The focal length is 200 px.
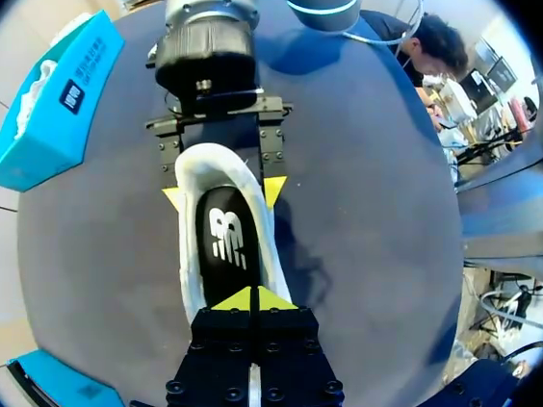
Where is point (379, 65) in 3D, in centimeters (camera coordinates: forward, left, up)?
(30.0, -22.5, 27.8)

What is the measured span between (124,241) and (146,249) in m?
0.038

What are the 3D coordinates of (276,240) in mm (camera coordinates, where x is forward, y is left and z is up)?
(225, -6, -41)

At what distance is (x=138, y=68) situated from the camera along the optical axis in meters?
0.272

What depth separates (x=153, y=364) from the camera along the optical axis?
180 mm

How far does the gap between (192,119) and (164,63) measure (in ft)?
0.240

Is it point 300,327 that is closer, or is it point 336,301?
point 300,327

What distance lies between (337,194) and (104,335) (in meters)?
0.396

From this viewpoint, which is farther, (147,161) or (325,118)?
(325,118)

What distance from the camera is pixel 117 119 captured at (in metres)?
0.247

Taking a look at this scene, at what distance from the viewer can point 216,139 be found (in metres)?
0.246

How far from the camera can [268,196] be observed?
0.181 m

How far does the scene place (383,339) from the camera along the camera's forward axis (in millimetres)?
206

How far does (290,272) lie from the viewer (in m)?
0.219

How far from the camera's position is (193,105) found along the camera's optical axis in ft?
0.502

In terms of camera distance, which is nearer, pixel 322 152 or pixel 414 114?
pixel 322 152

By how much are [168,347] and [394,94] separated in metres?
0.534
